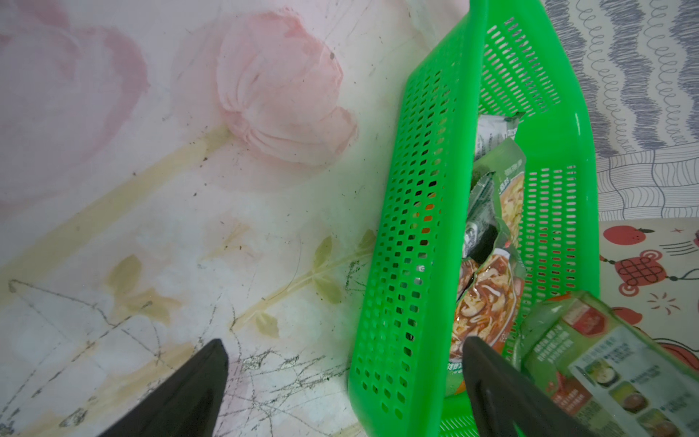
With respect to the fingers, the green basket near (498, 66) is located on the right.
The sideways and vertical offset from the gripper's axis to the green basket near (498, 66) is 0.155 metres to the right and 0.100 metres up.
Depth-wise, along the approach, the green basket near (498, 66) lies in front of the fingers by 0.219 metres.
